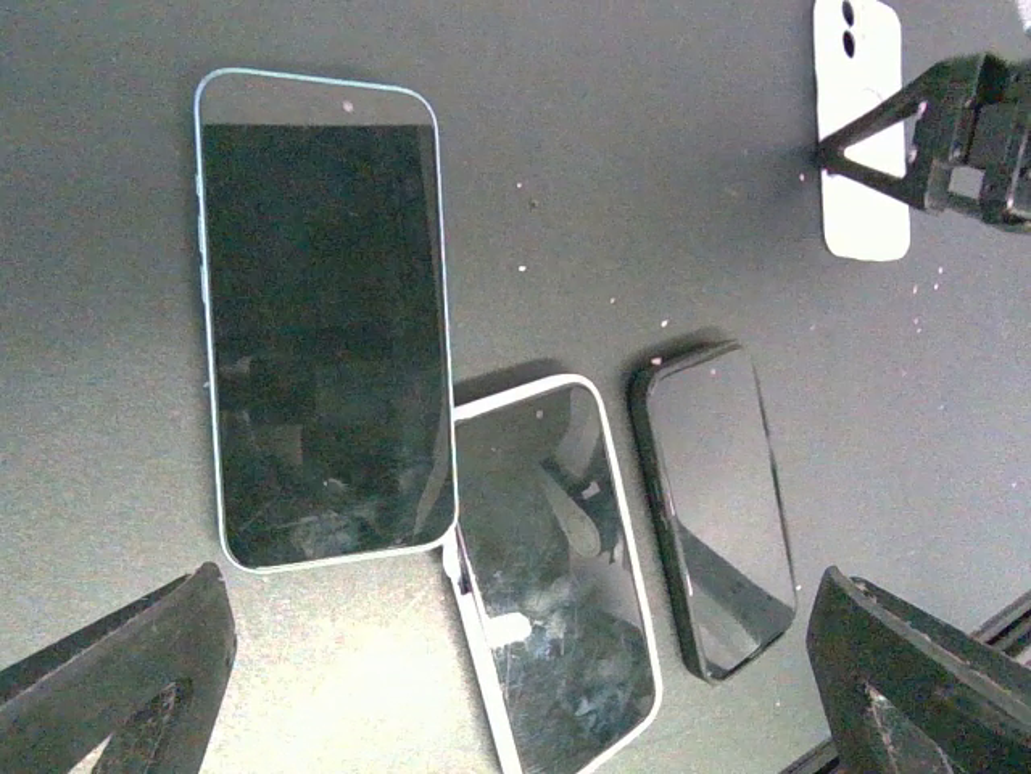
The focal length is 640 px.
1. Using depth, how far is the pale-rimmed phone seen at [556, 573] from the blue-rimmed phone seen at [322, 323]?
5.0 inches.
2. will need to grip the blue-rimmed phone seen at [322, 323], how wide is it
2.9 inches.
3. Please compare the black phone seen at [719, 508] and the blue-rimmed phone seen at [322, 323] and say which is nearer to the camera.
The blue-rimmed phone.
